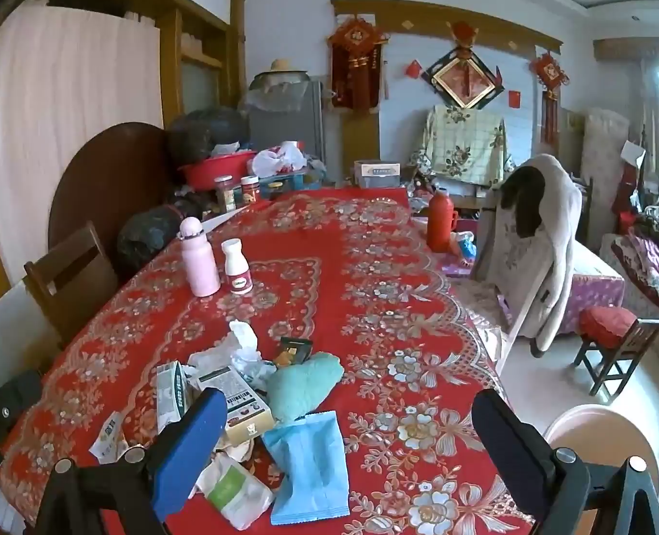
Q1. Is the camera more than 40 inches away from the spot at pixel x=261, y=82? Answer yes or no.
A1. yes

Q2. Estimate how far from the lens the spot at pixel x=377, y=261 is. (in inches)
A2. 27.0 inches

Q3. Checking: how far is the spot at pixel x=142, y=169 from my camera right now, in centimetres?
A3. 125.9 centimetres

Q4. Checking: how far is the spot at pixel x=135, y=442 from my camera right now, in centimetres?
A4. 27.5 centimetres

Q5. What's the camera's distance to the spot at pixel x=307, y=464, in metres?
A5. 0.237 metres

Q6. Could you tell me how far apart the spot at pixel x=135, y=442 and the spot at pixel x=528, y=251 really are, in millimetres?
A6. 1034 millimetres

